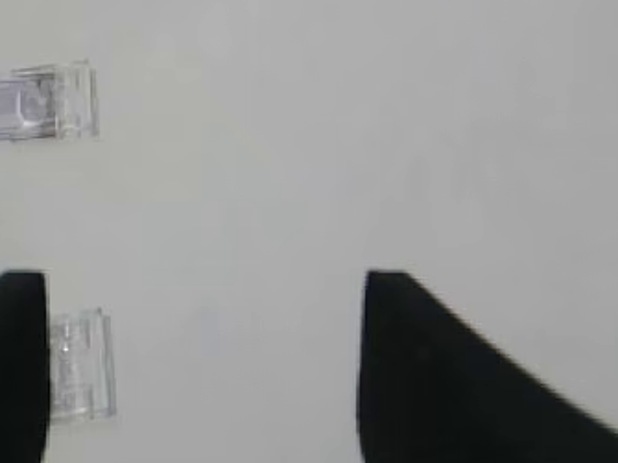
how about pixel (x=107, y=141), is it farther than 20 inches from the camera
No.

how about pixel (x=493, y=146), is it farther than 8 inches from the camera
Yes.

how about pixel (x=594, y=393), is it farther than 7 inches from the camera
Yes.

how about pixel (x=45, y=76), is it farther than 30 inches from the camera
No.

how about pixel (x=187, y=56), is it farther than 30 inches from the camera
No.

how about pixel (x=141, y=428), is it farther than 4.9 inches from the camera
Yes.

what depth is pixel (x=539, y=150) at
Around 15.4 inches.

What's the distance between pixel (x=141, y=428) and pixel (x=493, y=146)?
Around 7.4 inches.

